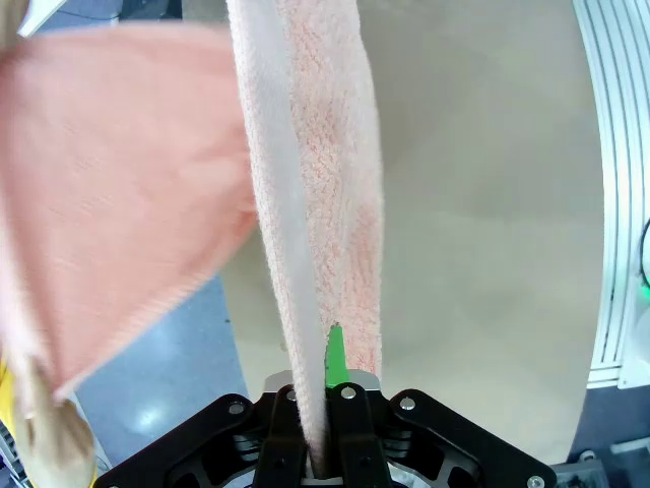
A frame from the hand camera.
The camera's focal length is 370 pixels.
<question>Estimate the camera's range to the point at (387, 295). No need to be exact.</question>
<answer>52cm.</answer>
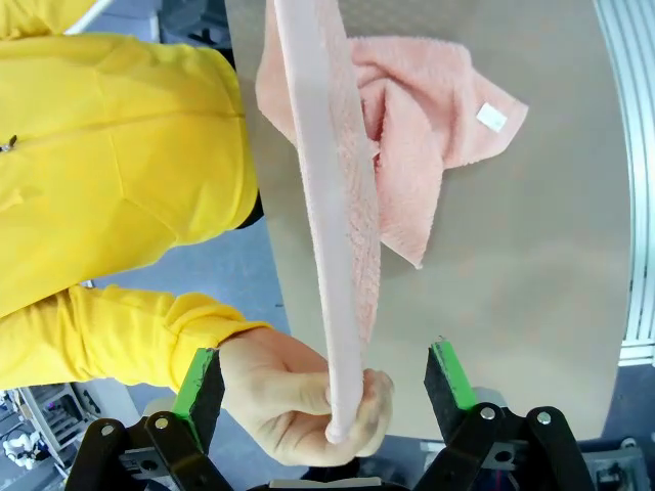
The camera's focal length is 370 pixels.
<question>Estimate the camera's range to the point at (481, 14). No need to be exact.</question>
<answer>41cm.</answer>
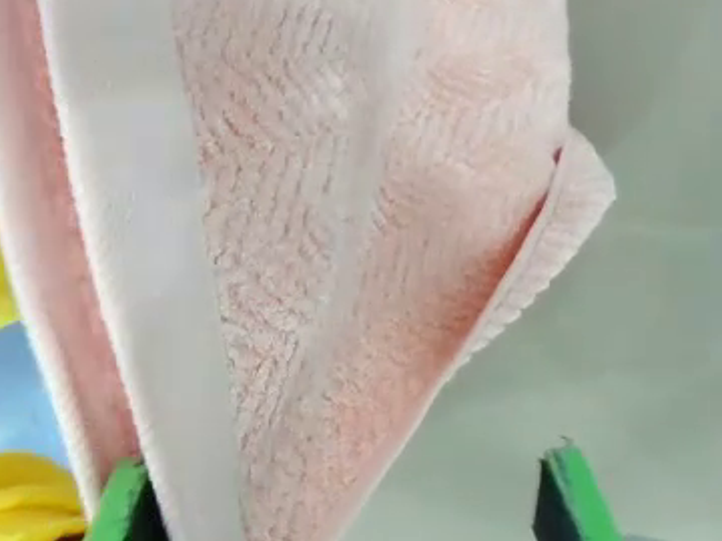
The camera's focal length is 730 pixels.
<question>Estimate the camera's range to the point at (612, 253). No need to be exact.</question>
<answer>49cm.</answer>
